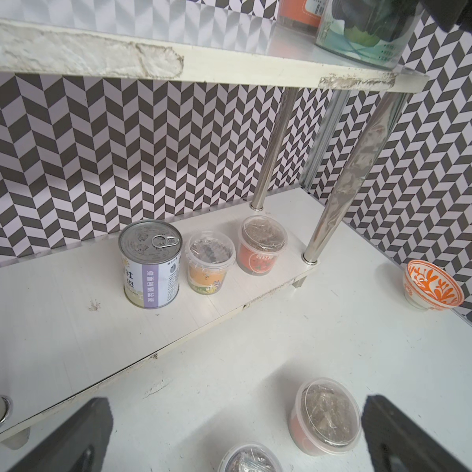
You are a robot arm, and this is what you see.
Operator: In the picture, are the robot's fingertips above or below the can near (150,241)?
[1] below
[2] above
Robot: [1] below
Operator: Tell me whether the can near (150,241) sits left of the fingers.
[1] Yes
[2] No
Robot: [1] Yes
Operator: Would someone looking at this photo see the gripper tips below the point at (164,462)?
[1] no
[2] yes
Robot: [1] no
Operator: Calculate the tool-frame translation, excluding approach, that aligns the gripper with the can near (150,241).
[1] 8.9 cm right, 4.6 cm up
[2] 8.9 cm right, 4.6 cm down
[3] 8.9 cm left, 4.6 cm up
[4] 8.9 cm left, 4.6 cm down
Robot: [4] 8.9 cm left, 4.6 cm down
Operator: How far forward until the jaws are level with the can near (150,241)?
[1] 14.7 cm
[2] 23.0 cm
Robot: [2] 23.0 cm
